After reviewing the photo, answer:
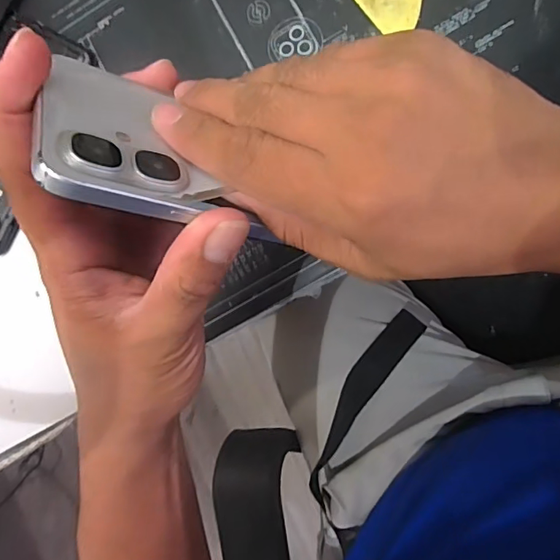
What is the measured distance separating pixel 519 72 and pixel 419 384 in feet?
0.999

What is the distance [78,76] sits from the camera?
18.9 cm

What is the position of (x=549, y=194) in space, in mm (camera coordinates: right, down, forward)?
(91, -29, 147)

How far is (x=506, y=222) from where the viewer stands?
0.483 ft

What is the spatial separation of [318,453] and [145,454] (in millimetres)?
269

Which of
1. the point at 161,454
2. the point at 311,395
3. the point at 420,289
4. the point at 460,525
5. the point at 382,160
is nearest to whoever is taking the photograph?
the point at 382,160

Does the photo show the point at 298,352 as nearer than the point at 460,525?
No

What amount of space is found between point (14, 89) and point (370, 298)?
0.402 m

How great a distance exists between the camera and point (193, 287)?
177mm

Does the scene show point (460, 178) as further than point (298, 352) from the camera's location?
No

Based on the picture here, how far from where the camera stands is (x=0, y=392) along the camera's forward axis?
0.397 meters

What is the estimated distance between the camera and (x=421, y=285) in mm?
536

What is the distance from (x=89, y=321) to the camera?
0.663ft

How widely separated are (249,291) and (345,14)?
18.7cm

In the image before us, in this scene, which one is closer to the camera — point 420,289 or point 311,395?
point 311,395

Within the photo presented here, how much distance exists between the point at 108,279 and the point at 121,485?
0.099m

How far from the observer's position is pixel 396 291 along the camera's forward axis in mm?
518

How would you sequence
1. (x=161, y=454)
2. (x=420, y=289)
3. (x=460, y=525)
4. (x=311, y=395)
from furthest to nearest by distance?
(x=420, y=289) → (x=311, y=395) → (x=460, y=525) → (x=161, y=454)

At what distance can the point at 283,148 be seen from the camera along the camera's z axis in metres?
0.152

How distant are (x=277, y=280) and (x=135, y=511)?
13.8 cm

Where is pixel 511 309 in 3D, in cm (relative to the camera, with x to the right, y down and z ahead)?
(26.8, 3.2, 52.2)

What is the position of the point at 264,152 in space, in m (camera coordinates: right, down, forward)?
(-0.004, -0.043, 0.154)

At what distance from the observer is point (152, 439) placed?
23.9 centimetres
